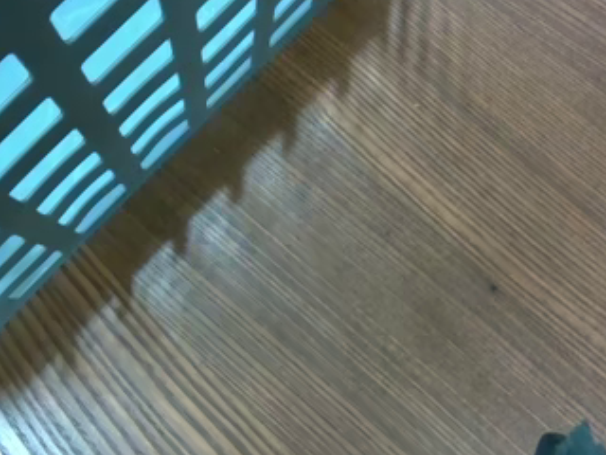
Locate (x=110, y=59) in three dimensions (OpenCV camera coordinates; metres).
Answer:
(-0.049, -0.043, 0.153)

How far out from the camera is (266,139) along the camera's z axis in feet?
0.975

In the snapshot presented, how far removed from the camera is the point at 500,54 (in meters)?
0.310

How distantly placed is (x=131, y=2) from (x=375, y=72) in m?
0.183

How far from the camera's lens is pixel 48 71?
0.437ft

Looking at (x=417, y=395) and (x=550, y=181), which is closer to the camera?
(x=417, y=395)

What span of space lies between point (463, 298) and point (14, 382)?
20.8cm

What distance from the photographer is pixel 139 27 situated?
0.154 metres

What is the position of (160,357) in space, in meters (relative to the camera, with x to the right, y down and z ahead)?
(-0.065, 0.059, 0.272)

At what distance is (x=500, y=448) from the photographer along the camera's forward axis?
0.880 ft

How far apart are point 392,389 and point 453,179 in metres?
0.100

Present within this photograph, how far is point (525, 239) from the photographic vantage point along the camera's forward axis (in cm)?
28.9

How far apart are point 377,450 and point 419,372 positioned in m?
0.038

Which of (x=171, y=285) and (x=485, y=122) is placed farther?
(x=485, y=122)

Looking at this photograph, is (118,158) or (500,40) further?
(500,40)

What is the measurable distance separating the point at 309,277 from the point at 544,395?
11.2cm

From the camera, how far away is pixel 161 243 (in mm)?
284

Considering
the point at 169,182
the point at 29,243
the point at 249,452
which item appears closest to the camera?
the point at 29,243

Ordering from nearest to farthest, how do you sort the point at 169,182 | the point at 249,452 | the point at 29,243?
the point at 29,243
the point at 249,452
the point at 169,182

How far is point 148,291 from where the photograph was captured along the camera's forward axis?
0.914 feet

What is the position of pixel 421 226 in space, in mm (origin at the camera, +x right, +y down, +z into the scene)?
(53, 0, 289)

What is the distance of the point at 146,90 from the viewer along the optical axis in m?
0.184

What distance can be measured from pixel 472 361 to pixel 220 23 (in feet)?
0.585
